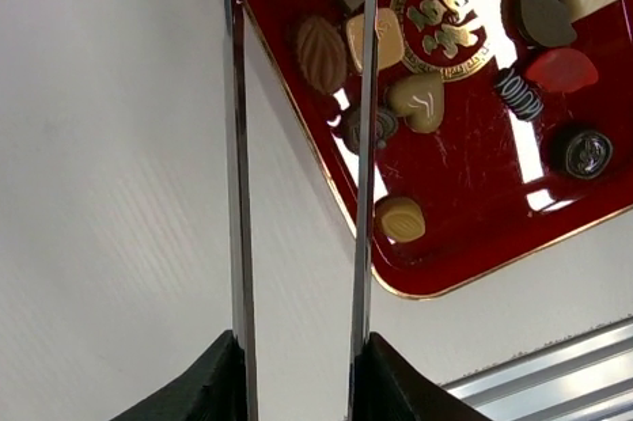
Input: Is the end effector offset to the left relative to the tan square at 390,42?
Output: Yes.
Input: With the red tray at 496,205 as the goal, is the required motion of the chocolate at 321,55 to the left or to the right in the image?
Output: Right.
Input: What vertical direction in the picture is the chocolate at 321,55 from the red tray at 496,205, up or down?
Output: Up.
